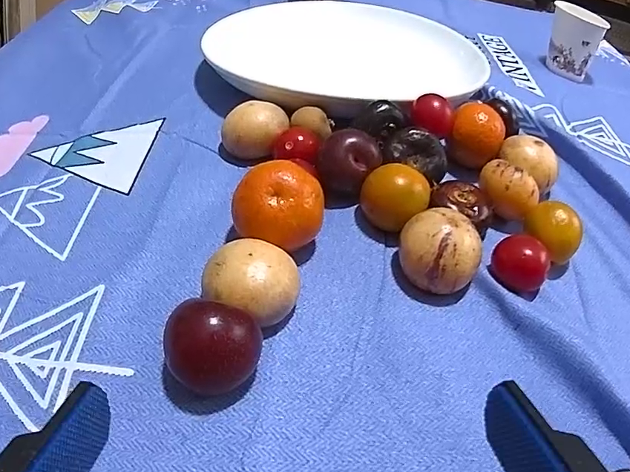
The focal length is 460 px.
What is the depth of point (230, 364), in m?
0.168
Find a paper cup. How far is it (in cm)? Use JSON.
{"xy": [573, 36], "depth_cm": 40.1}
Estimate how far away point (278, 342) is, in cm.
20.5
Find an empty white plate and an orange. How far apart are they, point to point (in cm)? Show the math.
Empty white plate: pixel (343, 50), depth ~ 41.9 cm
Orange: pixel (277, 203), depth ~ 21.8 cm
Gap in the image plane ~ 19.0 cm
Depth gap = 41.9 - 21.8 = 20.1 cm
Total distance = sqrt(gap in the image plane**2 + depth gap**2) = sqrt(19.0**2 + 20.1**2) = 27.7 cm
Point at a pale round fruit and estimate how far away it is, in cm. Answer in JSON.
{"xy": [251, 281], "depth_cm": 19.4}
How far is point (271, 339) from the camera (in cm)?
20.6
